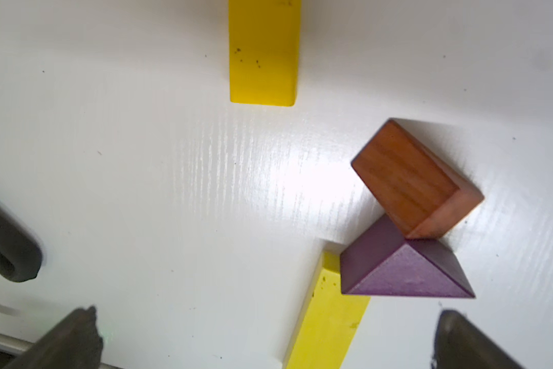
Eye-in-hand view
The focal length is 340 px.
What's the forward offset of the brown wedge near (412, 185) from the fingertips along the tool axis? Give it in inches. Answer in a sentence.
The fingertips would come level with the brown wedge near (412, 185) after a forward move of 2.4 inches.
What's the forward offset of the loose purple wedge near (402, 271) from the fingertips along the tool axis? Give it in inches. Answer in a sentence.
The fingertips would come level with the loose purple wedge near (402, 271) after a forward move of 1.9 inches.
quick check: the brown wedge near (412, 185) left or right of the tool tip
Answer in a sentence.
With respect to the fingers, the brown wedge near (412, 185) is located on the right.
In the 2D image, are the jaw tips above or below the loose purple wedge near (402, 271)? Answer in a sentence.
In the 2D image, the jaw tips are below the loose purple wedge near (402, 271).
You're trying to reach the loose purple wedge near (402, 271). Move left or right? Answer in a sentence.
The loose purple wedge near (402, 271) lies to the gripper's right.
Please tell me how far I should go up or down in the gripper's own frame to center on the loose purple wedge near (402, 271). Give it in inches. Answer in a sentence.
For the arm to point straight at the loose purple wedge near (402, 271), its up/down shift in gripper coordinates is 1.2 inches down.
